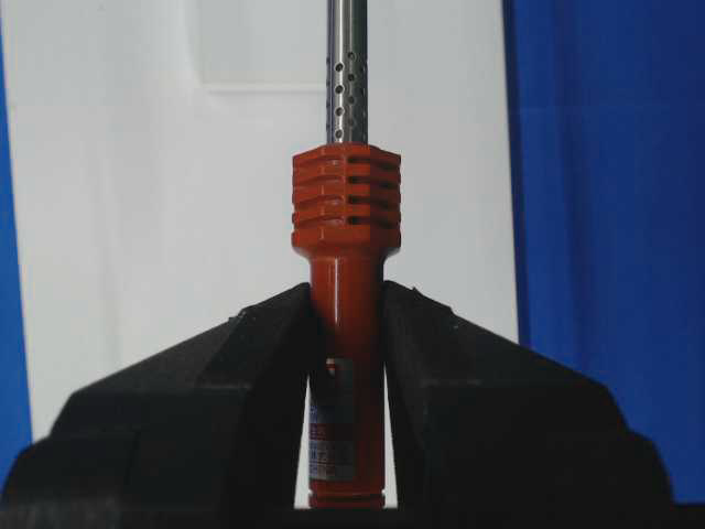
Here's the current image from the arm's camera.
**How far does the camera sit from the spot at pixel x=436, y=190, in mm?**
331 mm from the camera.

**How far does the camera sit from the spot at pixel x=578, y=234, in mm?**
Around 341 mm.

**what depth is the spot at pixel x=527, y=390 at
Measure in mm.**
Approximately 78 mm.

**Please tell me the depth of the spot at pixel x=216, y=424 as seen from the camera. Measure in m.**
0.073 m from the camera.

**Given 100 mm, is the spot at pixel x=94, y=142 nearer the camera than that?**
No.

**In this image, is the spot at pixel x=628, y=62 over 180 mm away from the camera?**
Yes.

